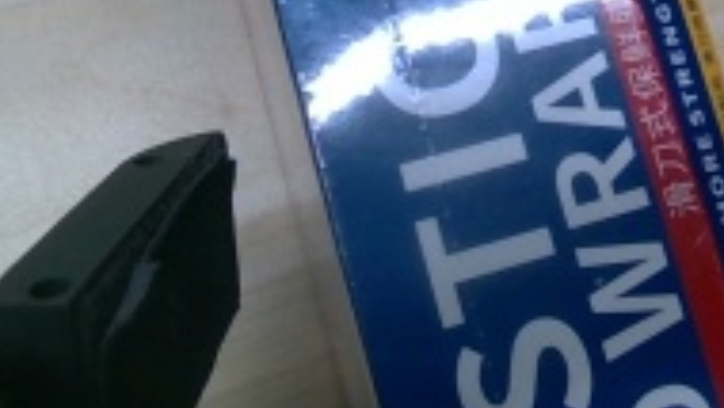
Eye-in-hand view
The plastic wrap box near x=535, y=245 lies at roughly 9 cm from the camera.
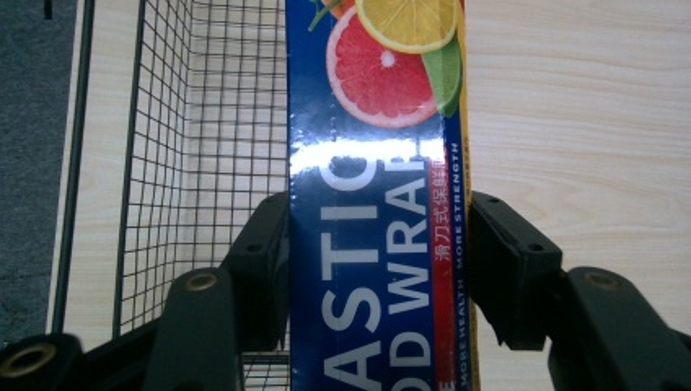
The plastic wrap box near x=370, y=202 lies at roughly 9 cm from the camera.
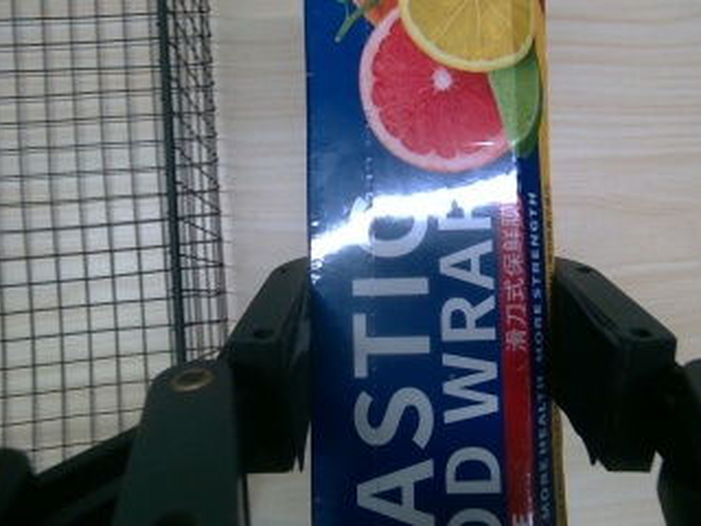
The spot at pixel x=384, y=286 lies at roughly 9 cm from the camera.
